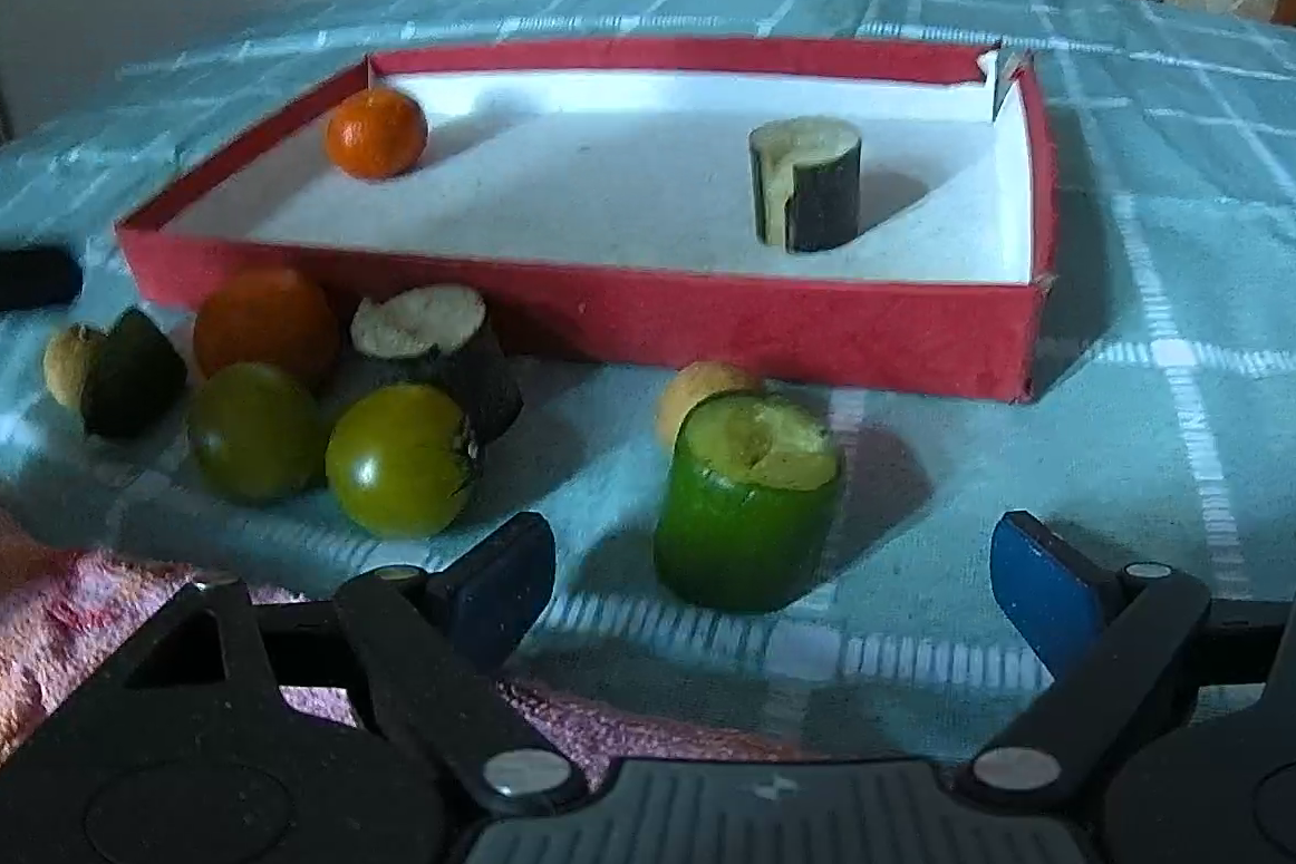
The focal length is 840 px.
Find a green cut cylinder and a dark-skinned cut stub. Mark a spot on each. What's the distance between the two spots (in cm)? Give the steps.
Green cut cylinder: at (746, 516), depth ≈ 14.7 cm
Dark-skinned cut stub: at (805, 184), depth ≈ 25.3 cm
Difference in the image plane ≈ 7.9 cm
Depth difference = 25.3 − 14.7 = 10.6 cm
Distance = √(difference in the image plane² + depth difference²) = √(7.9² + 10.6²) = 13.2 cm
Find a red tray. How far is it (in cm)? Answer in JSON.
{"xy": [605, 316], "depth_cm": 20.8}
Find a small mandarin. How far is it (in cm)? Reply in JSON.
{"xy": [376, 132], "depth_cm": 31.3}
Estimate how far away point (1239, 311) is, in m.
0.237
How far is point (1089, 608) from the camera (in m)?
0.094
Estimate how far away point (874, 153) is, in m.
0.325
